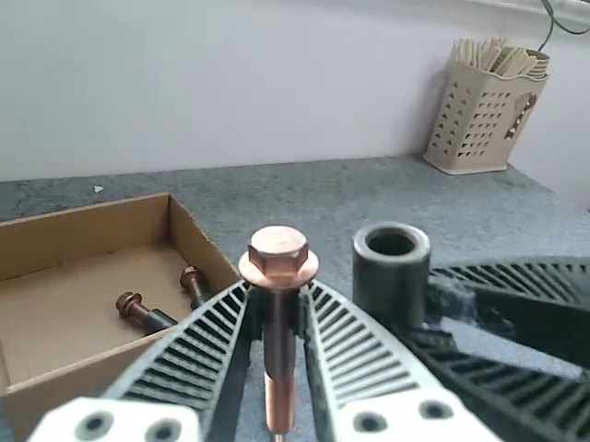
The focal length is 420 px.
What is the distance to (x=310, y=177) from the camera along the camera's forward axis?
1.852ft

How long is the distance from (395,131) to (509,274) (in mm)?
544

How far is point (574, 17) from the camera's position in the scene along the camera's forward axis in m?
0.63

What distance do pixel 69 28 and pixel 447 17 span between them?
456 millimetres

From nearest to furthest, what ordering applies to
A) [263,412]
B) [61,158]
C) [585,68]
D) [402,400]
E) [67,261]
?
[402,400] < [263,412] < [67,261] < [61,158] < [585,68]

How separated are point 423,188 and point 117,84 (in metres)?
0.41

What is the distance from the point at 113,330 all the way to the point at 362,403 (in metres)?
0.28

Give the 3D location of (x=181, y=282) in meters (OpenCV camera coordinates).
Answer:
(-0.095, 0.050, 0.346)

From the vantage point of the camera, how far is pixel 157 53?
421 mm

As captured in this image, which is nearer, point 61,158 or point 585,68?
point 61,158

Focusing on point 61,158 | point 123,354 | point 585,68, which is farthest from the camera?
point 585,68

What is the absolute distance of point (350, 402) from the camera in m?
0.07

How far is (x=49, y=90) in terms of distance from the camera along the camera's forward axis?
397 mm

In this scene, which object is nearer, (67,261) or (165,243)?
(67,261)

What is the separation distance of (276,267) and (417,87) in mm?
565

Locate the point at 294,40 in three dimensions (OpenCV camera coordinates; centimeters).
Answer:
(-0.1, -20.8, 47.9)

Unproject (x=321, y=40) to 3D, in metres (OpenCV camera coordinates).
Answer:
(0.030, -0.214, 0.495)

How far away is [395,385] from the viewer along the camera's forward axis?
0.266 feet

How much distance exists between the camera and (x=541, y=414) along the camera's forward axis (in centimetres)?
8.7

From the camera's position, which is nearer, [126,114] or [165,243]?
[165,243]

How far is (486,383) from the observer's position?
93mm

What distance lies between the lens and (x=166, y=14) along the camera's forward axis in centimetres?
40.5

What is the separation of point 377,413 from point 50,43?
0.43 m
